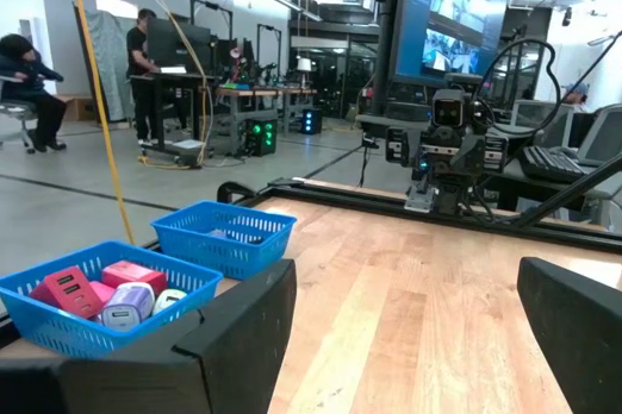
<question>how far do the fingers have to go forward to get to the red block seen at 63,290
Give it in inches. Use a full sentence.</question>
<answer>The along-axis distance from the fingertips to the red block seen at 63,290 works out to 6.7 inches.</answer>
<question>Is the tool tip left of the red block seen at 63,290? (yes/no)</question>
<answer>no</answer>
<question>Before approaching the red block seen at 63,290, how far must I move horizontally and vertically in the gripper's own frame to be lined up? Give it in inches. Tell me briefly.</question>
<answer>Shift 10.3 inches left and 4.6 inches down.</answer>
